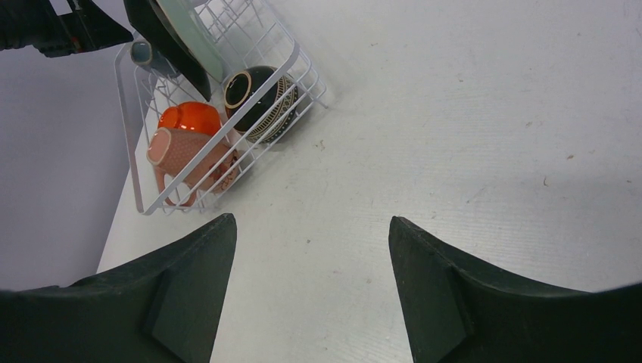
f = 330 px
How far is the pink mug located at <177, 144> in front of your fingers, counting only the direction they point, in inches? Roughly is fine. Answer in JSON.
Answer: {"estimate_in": 9}
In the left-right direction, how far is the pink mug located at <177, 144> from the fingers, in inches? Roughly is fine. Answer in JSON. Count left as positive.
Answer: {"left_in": 7}
